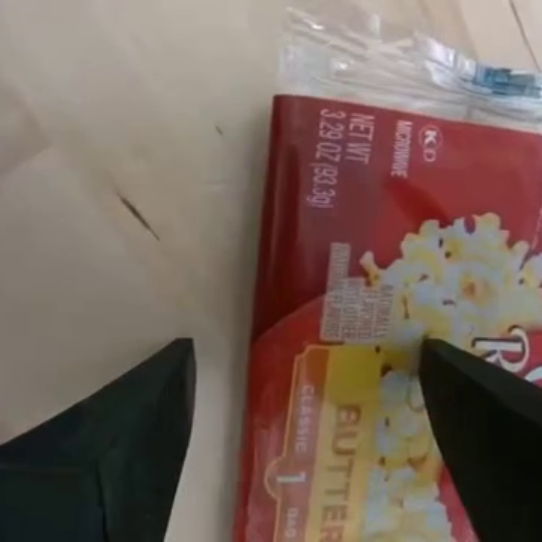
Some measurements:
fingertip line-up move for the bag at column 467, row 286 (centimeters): right by 3, up by 2
